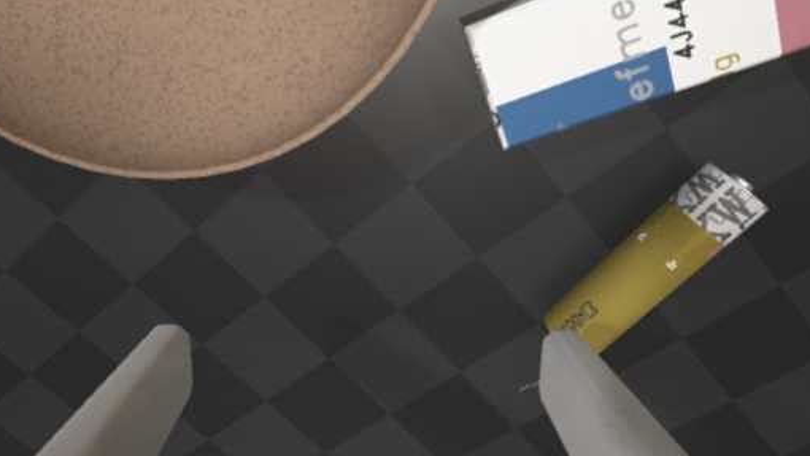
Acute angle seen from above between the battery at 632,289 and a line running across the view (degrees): 53
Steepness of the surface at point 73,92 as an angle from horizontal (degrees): 44
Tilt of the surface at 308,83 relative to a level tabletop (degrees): 47
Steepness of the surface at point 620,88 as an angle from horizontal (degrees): 0
